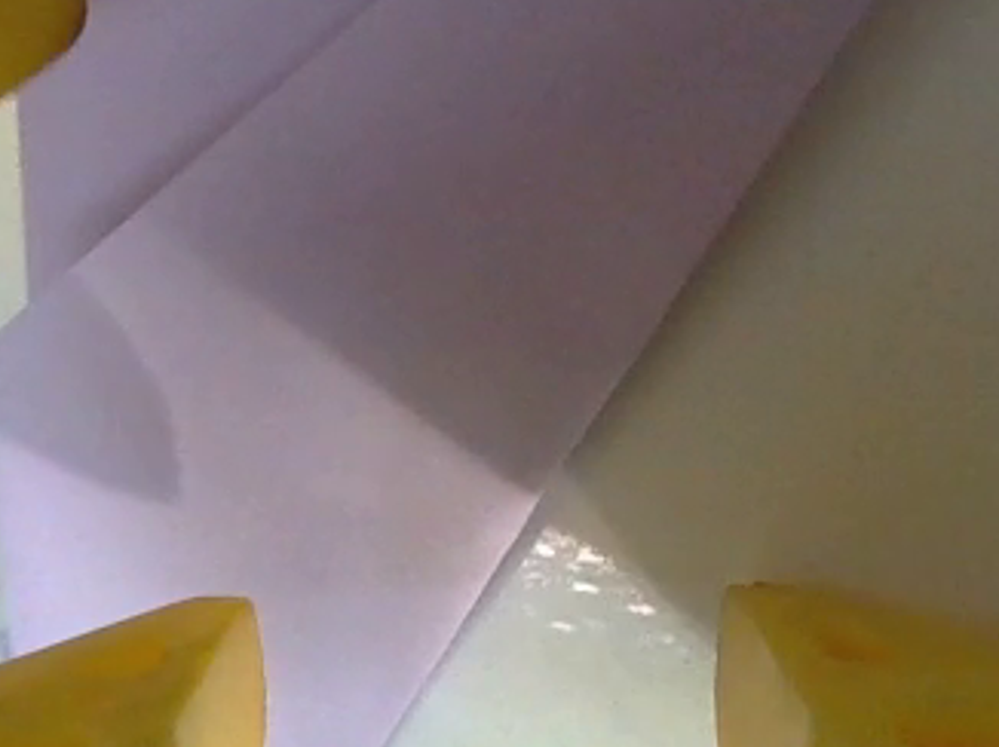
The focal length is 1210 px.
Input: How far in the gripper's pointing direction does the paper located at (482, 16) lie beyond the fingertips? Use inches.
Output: 1.0 in forward.
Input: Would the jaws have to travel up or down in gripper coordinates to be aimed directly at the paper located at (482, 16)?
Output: Up.
